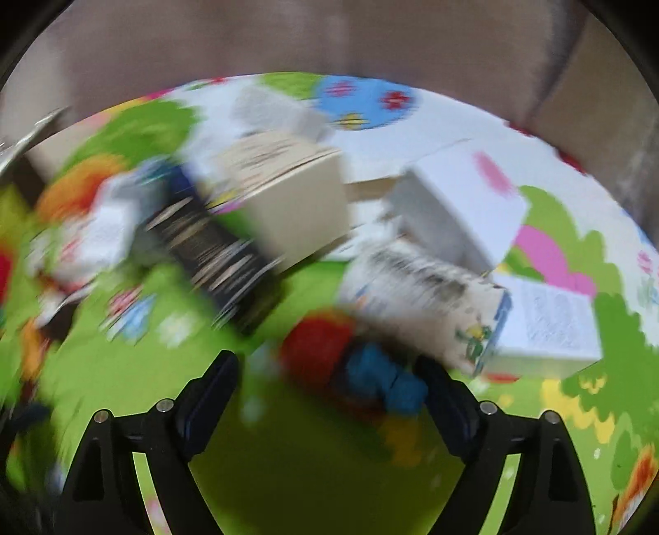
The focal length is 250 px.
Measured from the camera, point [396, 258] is 11.4 cm away.
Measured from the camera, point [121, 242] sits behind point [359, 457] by 3.0 cm.
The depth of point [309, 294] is 14.7 cm.
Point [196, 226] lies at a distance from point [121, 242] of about 6.7 cm.
